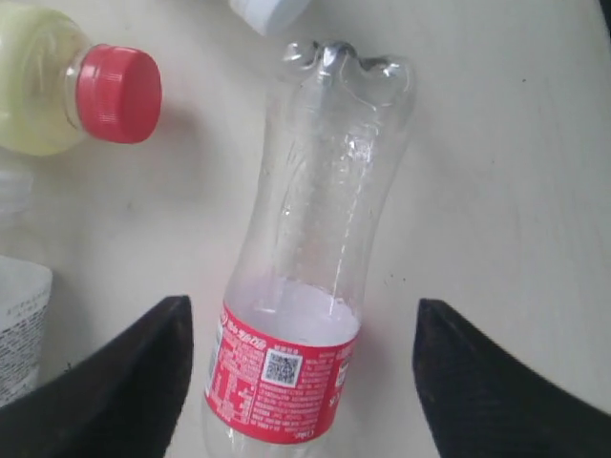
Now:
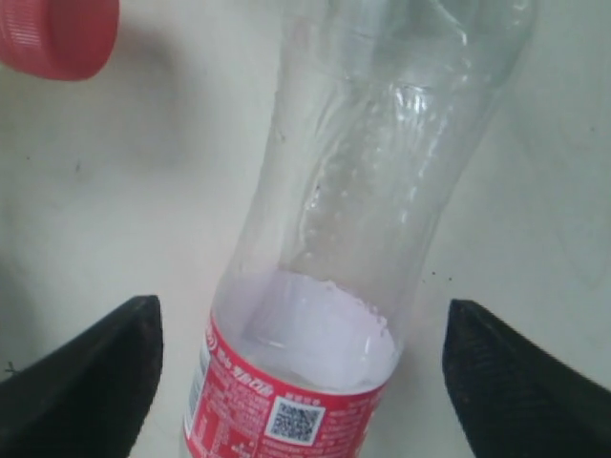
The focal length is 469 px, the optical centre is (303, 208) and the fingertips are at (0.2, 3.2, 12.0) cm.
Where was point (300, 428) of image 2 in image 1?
[285, 373]
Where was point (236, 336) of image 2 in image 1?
[240, 310]
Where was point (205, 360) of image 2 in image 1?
[219, 333]
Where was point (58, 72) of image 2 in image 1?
[124, 138]
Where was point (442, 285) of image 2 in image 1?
[399, 284]
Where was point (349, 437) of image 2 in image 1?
[323, 384]
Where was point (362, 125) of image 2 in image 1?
[316, 164]
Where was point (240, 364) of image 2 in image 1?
[243, 328]
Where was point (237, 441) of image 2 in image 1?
[242, 387]
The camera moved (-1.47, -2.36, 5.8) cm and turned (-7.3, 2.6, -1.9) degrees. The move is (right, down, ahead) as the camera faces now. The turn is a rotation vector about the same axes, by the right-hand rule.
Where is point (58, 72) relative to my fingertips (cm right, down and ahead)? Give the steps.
Match in image 1: (124, 138)
Lens distortion: small
Without the rotation = (124, 138) rotated by (7.3, -2.6, 1.9) degrees = (97, 67)
Parallax in x = 97 - 58 = 39 px
Pixels from centre = 97 - 303 = -206 px
Depth = (focal length × move right - pixels from centre × move ahead) / parallax = (469 × (-1.47) - (-206) × 5.8) / 39 = (-689.43 - (-1194.8)) / 39 = 505.37 / 39 = 13.0 cm
Right of the camera = (x - centre x) × depth / focal length = (58 - 303) × 13.0 / 469 = -6.8 cm
Down from the camera = (y - centre y) × depth / focal length = (72 - 208) × 13.0 / 469 = -3.8 cm
From the fingertips = (right, down, depth) - fingertips = (-6.8, -3.8, 13.0) - (0.2, 3.2, 12.0) = (-7.0, -7.0, 1.0) cm
Is that point where the fingertips would close? no
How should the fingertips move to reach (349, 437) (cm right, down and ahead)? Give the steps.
Match in image 1: (323, 384)
Lens distortion: small
Without the rotation = (323, 384) rotated by (7.3, -2.6, 1.9) degrees = (297, 319)
Parallax in y = 319 - 437 = -118 px
Pixels from centre = 319 - 208 = 111 px
Depth = (focal length × move down - pixels from centre × move ahead) / parallax = (469 × (-2.36) - 111 × 5.8) / (-118) = (-1106.84 - 643.8) / (-118) = -1750.64 / (-118) = 14.8 cm
Right of the camera = (x - centre x) × depth / focal length = (349 - 303) × 14.8 / 469 = 1.5 cm
Down from the camera = (y - centre y) × depth / focal length = (437 - 208) × 14.8 / 469 = 7.2 cm
From the fingertips = (right, down, depth) - fingertips = (1.5, 7.2, 14.8) - (0.2, 3.2, 12.0) = (1.3, 4.0, 2.8) cm
Is that point where the fingertips would close? no
